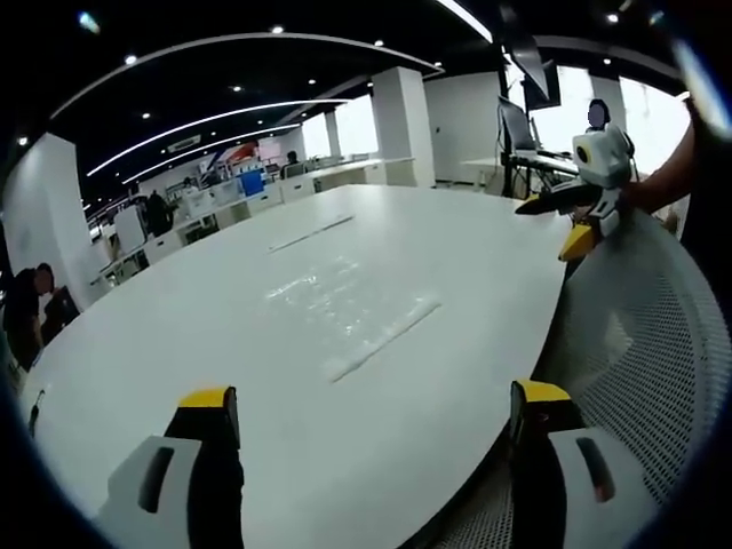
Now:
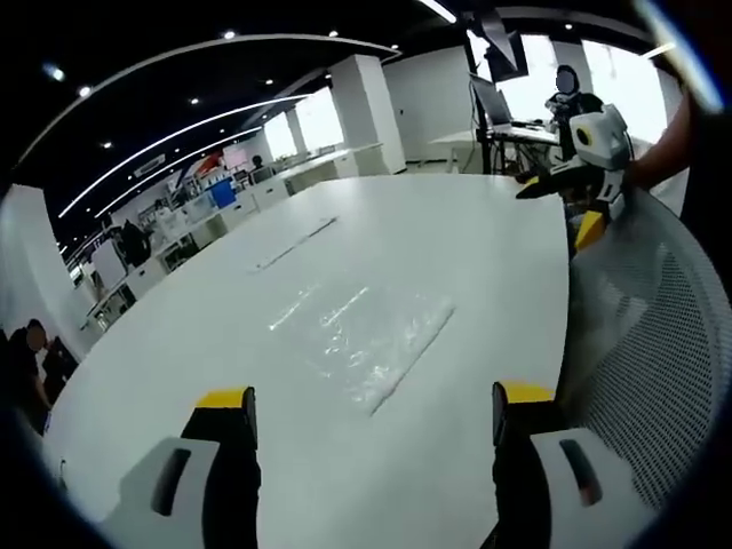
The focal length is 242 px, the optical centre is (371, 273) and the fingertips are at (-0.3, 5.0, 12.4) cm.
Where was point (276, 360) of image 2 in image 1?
[265, 328]
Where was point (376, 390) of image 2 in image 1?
[347, 361]
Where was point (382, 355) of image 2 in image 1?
[362, 333]
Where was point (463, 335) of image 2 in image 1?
[442, 328]
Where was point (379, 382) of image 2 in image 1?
[352, 355]
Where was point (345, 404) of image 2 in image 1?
[318, 371]
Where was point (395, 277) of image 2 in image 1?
[392, 271]
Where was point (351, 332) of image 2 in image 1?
[340, 311]
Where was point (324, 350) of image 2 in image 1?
[310, 323]
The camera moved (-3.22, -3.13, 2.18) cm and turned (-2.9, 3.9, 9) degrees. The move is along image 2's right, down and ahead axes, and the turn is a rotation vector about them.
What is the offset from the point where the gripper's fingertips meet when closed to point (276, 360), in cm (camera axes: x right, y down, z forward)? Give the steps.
Match in image 1: (265, 328)
Lens distortion: too large to triangulate
Depth by eye ≈ 28.4 cm
Right of the camera ≈ -12.4 cm
Down from the camera ≈ 11.3 cm
Offset = (right, down, depth) - fingertips = (-12.4, 11.3, 28.4) - (-0.3, 5.0, 12.4) = (-12.1, 6.3, 16.0) cm
Would the fingertips close on that exact spot? no
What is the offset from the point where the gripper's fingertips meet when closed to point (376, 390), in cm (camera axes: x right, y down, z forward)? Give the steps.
Match in image 1: (347, 361)
Lens distortion: too large to triangulate
Depth by eye ≈ 22.2 cm
Right of the camera ≈ 0.5 cm
Down from the camera ≈ 11.6 cm
Offset = (right, down, depth) - fingertips = (0.5, 11.6, 22.2) - (-0.3, 5.0, 12.4) = (0.8, 6.6, 9.8) cm
Would the fingertips close on that exact spot? no
